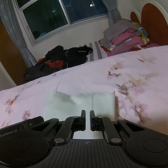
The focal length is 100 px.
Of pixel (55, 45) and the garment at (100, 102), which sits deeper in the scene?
Pixel (55, 45).
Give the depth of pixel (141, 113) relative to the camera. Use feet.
Roughly 0.7 ft.
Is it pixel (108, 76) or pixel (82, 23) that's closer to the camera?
Pixel (108, 76).
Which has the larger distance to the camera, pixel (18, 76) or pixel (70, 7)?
Pixel (18, 76).
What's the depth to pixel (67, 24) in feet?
Roughly 5.2 ft.
